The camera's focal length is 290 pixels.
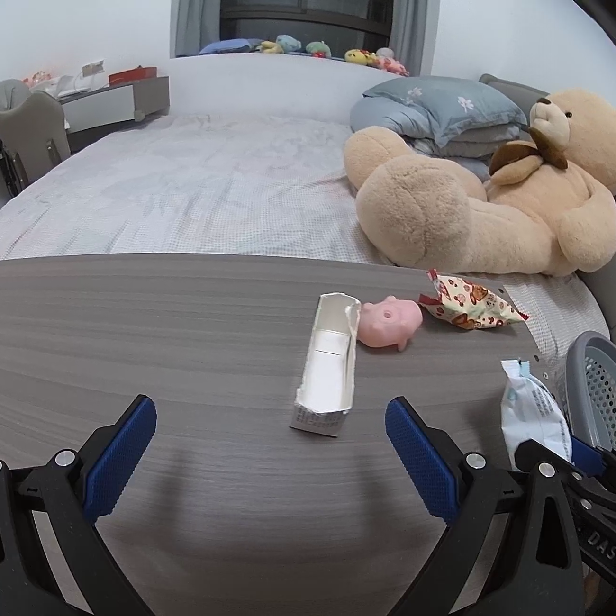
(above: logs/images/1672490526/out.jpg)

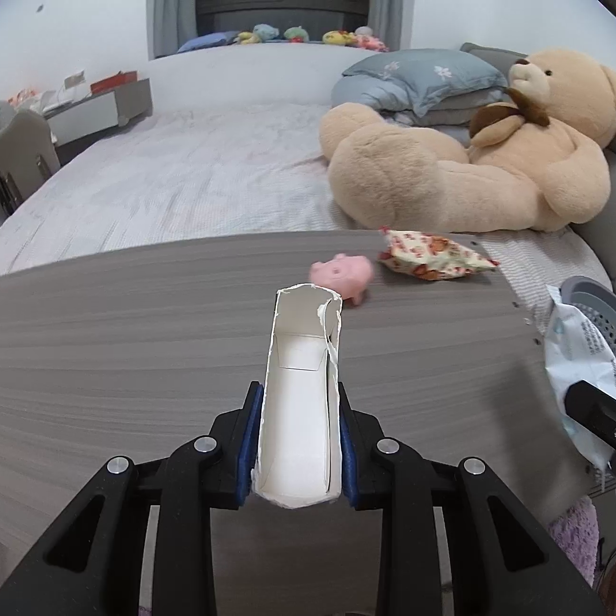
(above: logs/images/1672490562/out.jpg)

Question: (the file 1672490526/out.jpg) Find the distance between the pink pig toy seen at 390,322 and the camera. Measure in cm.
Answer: 18.7 cm

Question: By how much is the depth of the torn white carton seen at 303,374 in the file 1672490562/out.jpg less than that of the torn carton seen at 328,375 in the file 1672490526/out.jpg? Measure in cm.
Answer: 5.0 cm

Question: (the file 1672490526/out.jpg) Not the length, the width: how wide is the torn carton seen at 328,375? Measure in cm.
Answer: 2.7 cm

